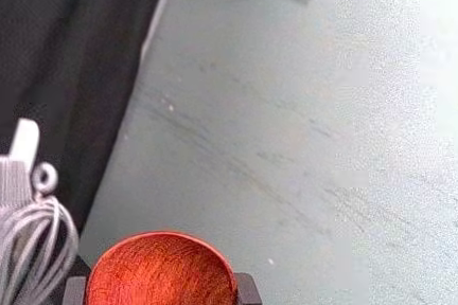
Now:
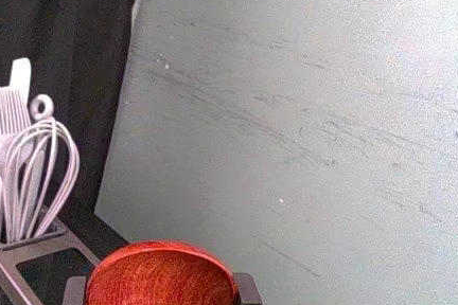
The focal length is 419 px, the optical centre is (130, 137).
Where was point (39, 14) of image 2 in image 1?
[50, 39]
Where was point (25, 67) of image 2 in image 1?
[33, 131]
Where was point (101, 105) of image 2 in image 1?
[99, 136]
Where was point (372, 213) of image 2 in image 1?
[362, 290]
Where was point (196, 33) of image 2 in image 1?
[205, 79]
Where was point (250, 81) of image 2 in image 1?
[253, 136]
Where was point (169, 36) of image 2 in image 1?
[176, 78]
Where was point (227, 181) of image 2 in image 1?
[218, 233]
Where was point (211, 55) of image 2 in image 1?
[217, 104]
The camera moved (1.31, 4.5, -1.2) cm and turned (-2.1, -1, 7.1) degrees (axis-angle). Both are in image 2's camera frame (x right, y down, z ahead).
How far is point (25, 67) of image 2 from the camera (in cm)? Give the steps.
Same point in image 1: (33, 131)
Lens distortion: small
With the camera's turn undone = (33, 131) rotated by (2.1, 1, -7.1) degrees = (40, 127)
Disparity in y = 127 - 67 = 60 px
Pixels from centre = 127 - 137 = -10 px
Depth = (focal length · move down - pixels from centre · move ahead) / disparity = (419 · 4.5 - (-10) · (-1.2)) / 60 = (1885.5 - 12) / 60 = 1873.5 / 60 = 31.2 cm
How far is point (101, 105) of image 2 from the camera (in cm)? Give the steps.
Same point in image 1: (99, 136)
Lens distortion: small
With the camera's turn undone = (99, 136) rotated by (2.1, 1, -7.1) degrees = (105, 124)
Disparity in y = 124 - 105 = 19 px
Pixels from centre = 124 - 137 = -13 px
Depth = (focal length · move down - pixels from centre · move ahead) / disparity = (419 · 4.5 - (-13) · (-1.2)) / 19 = (1885.5 - 15.6) / 19 = 1869.9 / 19 = 98.4 cm
